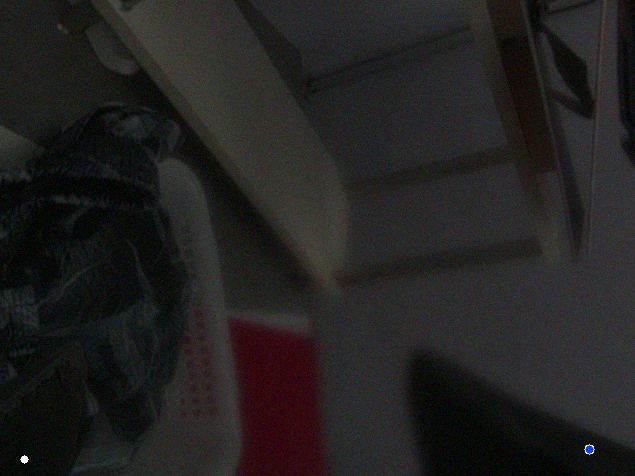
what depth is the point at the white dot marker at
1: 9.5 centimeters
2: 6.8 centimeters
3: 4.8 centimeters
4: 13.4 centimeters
1
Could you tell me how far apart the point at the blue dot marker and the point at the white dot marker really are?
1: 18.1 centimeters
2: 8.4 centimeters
2
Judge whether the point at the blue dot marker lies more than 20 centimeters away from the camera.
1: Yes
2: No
2
